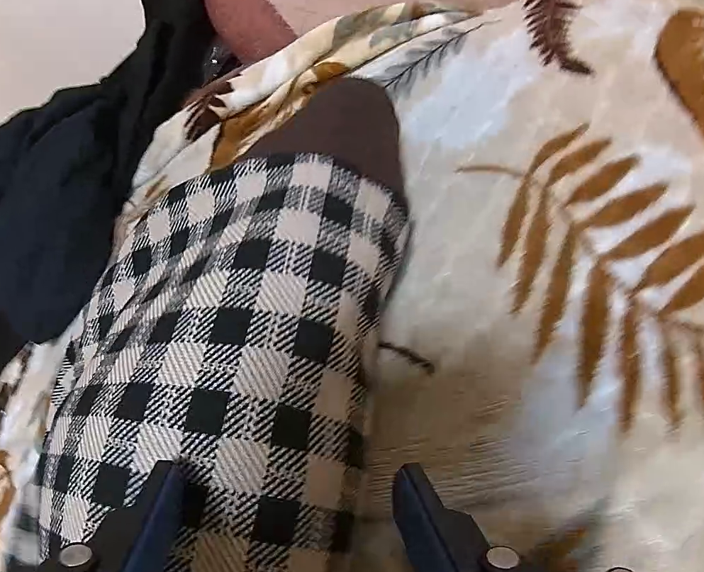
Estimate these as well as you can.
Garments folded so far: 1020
Query: From where this photo was taken, how far away is the fleecy leaf-print blanket at column 614, row 294? A rough figure will do. Don't use digits.
Result: Fourteen centimetres
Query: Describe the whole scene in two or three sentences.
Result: A black-and-cream checked piece of fabric with a dark brown section at its far end lies on a pale, soft-looking cloth printed with brown leaves. Dark fabric is bunched up on the left, and something reddish-pink shows at the top. Two dark gripper jaws reach in from the bottom edge.
Query: which is deeper the spot at column 600, row 422 or the spot at column 597, row 305
Result: The spot at column 597, row 305
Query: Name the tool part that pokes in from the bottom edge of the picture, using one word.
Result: Gripper
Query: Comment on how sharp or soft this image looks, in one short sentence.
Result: The image looks somewhat soft, with fine details slightly smeared.
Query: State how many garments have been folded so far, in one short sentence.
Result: So far, 1020 garments have been folded.
Query: Is the spot at column 237, row 565 nearer to the camera than the spot at column 412, row 222, or the other way round?
Result: The spot at column 237, row 565
